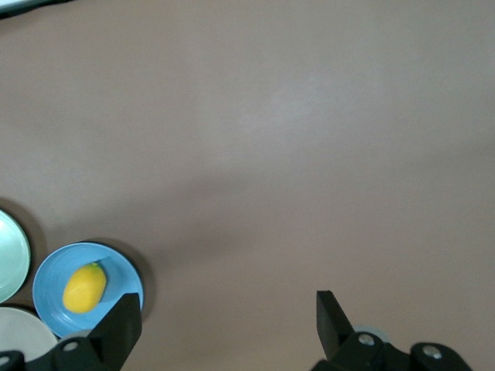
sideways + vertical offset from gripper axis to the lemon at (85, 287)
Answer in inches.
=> Left by 10.3 in, down by 5.9 in.
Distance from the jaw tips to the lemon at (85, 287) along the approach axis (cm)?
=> About 32.3 cm.
